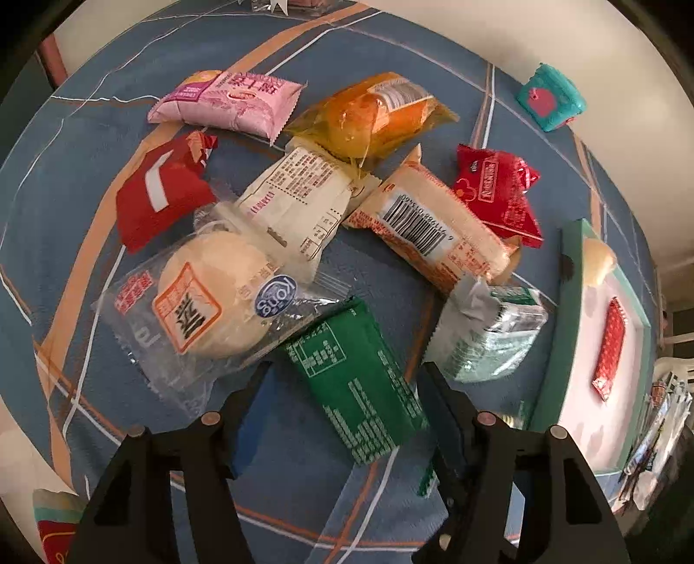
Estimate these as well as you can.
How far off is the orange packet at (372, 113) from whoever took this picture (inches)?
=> 5 inches
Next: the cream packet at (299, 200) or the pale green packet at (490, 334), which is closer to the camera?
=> The pale green packet
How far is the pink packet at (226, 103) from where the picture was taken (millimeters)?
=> 119 millimeters
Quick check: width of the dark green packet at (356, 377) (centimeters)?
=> 4 centimeters
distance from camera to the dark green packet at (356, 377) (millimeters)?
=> 111 millimeters
